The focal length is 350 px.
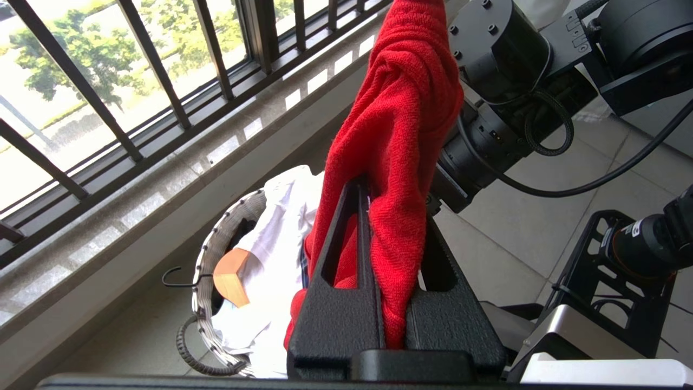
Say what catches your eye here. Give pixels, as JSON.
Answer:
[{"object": "basket", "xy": [208, 259]}, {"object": "garment", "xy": [401, 108]}]

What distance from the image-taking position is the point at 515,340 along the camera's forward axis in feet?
2.457

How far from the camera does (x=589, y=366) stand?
0.399m

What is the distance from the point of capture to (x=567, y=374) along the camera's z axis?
0.428 metres
